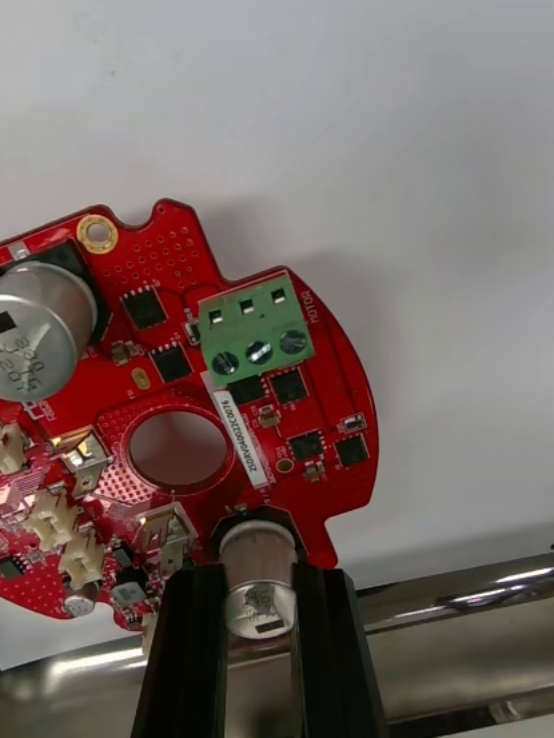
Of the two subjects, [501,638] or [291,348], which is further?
[501,638]

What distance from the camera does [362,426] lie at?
0.111 m

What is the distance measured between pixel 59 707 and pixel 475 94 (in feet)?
0.572

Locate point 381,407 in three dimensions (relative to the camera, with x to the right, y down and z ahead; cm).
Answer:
(2.4, 0.9, 12.5)

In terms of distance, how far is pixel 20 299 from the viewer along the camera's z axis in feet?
0.250

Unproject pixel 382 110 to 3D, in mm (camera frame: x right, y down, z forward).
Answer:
(19, -48, 94)

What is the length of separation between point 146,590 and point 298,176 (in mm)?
95

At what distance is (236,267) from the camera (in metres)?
0.104

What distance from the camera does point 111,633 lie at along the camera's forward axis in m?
0.147

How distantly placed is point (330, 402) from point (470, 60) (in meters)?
0.069

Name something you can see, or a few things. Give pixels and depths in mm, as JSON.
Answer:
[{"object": "round red circuit board", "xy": [176, 256], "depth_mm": 92}]

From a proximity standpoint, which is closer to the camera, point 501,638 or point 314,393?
point 314,393

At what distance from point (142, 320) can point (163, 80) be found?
42 mm

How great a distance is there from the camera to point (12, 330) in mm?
78

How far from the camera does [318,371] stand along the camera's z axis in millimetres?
104

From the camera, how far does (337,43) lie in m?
0.088

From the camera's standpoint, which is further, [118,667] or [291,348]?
[118,667]

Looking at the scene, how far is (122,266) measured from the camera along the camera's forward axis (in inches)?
3.58
